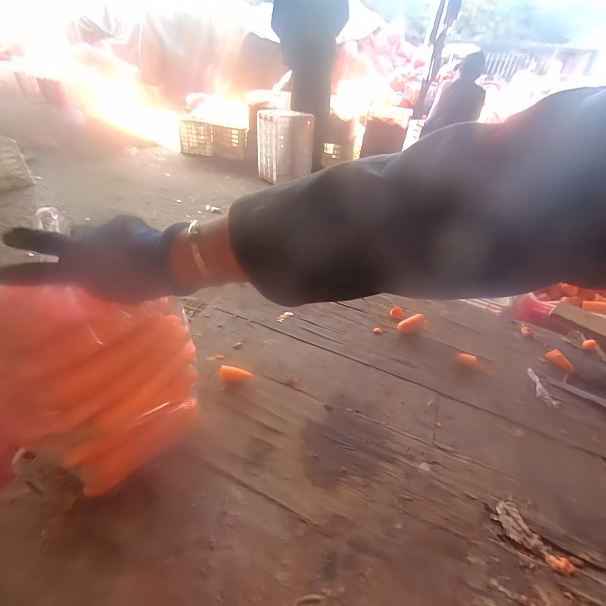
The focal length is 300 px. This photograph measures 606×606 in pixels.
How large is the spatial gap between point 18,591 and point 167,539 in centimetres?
17.7

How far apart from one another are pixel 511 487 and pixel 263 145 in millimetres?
2537

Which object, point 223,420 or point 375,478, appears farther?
point 223,420

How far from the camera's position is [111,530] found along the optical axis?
0.434 m

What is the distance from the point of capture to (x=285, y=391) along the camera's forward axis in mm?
628

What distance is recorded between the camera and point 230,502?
46.8 centimetres

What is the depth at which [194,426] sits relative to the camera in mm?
552

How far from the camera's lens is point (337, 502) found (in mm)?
476

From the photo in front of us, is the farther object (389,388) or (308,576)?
(389,388)

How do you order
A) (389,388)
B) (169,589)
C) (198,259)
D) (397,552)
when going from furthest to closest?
(389,388)
(397,552)
(169,589)
(198,259)

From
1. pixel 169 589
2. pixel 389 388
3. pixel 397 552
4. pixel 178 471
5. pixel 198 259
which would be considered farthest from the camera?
pixel 389 388

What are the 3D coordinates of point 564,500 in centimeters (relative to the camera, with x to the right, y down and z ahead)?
(43.7, 32.9, 50.4)

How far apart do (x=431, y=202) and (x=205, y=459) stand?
513 mm

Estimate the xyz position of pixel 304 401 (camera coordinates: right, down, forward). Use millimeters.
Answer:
(2, 199, 614)

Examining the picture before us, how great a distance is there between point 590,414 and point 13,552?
3.412 feet

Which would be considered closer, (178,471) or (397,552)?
(397,552)

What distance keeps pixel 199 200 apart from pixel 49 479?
1960 millimetres

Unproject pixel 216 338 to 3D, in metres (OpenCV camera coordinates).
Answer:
(-0.211, 0.086, 0.737)

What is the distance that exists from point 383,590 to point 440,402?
344 millimetres

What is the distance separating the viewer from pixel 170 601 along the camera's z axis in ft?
1.250

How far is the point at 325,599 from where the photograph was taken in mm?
389

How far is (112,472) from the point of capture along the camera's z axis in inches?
16.85

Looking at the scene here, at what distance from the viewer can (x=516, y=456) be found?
1.823 ft
